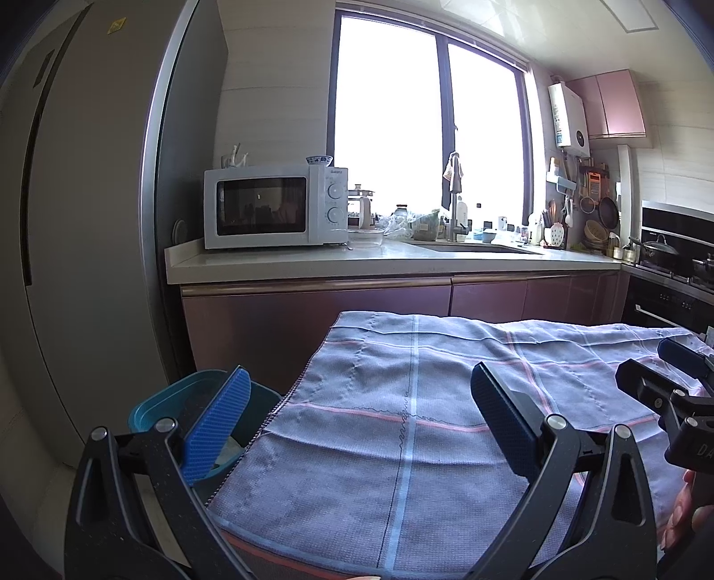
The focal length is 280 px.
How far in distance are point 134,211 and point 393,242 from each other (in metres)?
0.905

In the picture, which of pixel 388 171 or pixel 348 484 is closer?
pixel 348 484

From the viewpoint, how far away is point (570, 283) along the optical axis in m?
0.937

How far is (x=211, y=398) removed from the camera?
3.10 inches

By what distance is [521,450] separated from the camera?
62 millimetres

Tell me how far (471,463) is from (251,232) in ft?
2.563

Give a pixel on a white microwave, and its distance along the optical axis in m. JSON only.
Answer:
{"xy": [272, 205], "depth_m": 0.754}

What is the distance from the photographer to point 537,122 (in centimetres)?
139.5

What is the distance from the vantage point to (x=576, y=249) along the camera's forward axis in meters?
1.560

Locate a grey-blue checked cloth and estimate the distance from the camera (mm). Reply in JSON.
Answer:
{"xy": [446, 384], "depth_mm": 294}

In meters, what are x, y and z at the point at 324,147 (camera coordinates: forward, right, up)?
(1.101, -0.164, 0.627)

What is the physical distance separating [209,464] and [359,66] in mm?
1674

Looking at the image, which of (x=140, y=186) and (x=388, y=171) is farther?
(x=388, y=171)

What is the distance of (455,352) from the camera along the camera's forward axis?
0.362 m

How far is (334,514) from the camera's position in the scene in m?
0.135

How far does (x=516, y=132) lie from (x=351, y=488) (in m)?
2.152

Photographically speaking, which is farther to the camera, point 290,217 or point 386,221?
point 386,221

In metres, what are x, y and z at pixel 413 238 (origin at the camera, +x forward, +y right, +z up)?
(1.239, 0.239, 0.227)

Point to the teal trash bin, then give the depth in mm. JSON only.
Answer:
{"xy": [179, 397], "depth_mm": 333}

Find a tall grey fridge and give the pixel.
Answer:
[89, 223]

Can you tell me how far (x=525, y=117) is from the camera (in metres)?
1.468
